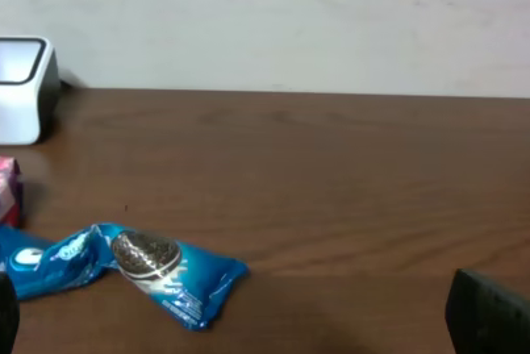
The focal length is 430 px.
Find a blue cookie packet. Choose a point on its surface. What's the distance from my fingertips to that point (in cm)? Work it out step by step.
Where the fingertips would meet: pixel (225, 313), depth ≈ 9.5 cm
Blue cookie packet: pixel (184, 275), depth ≈ 26.7 cm
Ahead = object depth - fingertip depth = 26.7 - 9.5 = 17.2 cm
Right of the fingertips ≈ -2.6 cm
Down from the fingertips ≈ 4.0 cm
Total distance = sqrt(ahead^2 + right^2 + down^2) = sqrt(17.2^2 + (-2.6)^2 + 4.0^2) = 17.8 cm
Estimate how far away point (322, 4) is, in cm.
54.1
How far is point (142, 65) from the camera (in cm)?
58.0
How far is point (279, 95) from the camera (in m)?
0.586
